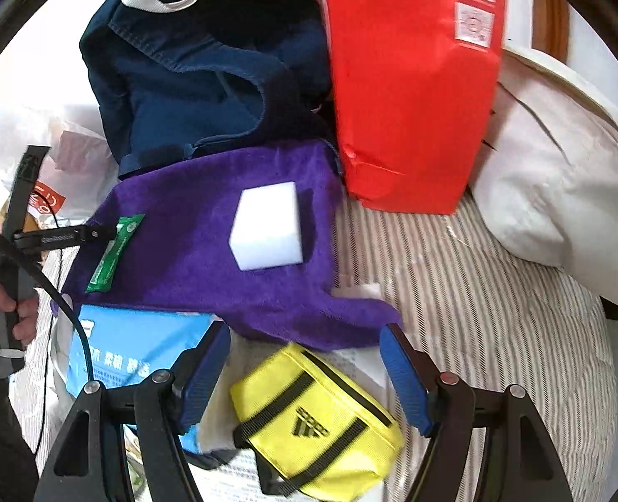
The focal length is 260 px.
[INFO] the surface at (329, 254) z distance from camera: 18.1 cm
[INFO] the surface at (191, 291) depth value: 21.4 cm
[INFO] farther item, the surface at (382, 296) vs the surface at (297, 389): The surface at (382, 296)
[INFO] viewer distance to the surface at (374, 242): 22.4 cm
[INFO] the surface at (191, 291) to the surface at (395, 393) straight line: 19.0 cm
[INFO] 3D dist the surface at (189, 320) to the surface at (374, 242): 16.4 cm
